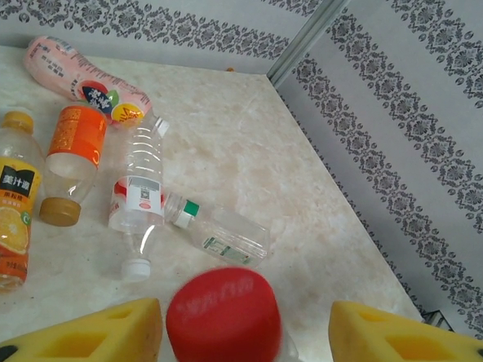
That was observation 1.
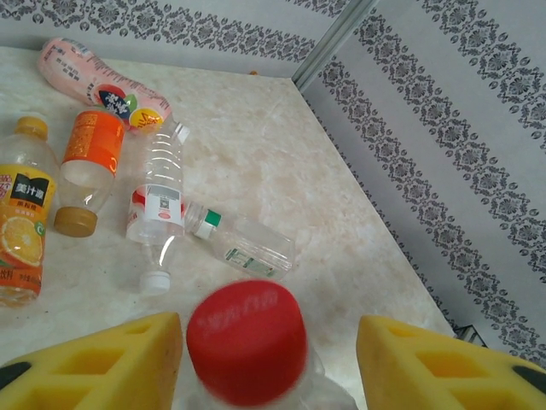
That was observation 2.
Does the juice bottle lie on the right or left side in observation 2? left
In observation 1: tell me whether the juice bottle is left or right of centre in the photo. left
